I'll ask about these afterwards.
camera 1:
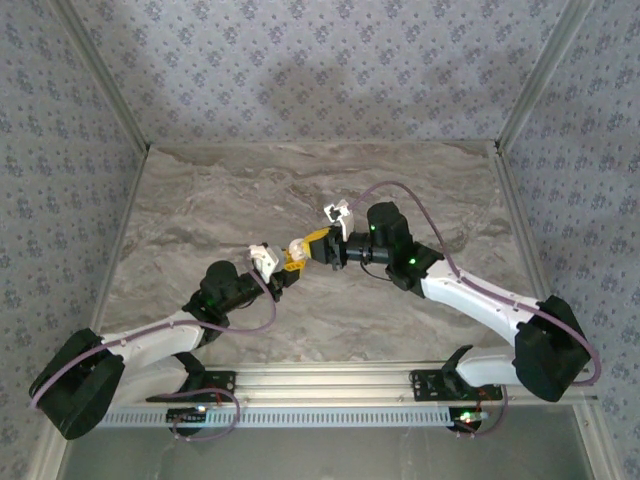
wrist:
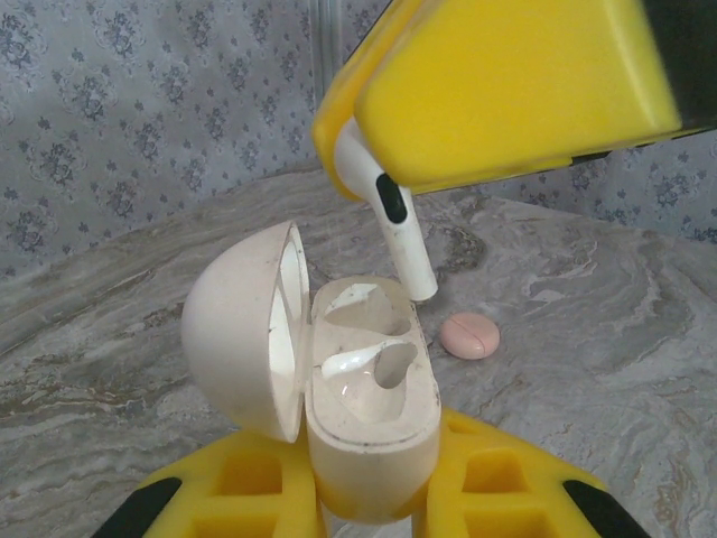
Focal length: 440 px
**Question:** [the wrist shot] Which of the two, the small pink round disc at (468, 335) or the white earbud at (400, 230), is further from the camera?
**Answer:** The small pink round disc is farther.

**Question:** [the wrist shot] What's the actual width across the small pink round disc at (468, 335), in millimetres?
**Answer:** About 50mm.

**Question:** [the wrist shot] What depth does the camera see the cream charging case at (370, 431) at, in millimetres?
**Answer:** Somewhere near 59mm.

